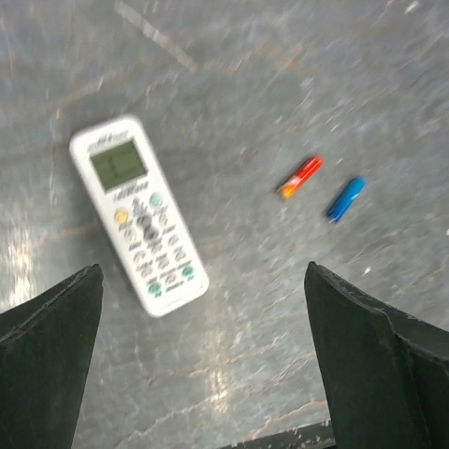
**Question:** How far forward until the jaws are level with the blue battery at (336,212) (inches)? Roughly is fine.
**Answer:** approximately 5 in

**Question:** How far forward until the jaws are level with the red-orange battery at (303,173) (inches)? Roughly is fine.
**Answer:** approximately 6 in

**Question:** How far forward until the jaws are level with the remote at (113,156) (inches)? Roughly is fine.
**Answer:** approximately 5 in

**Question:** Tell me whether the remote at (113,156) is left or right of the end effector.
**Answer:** left

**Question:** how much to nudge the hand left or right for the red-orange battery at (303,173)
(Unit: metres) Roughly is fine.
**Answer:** 0.08 m right

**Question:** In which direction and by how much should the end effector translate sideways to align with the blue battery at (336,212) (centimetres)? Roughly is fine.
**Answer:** 11 cm right

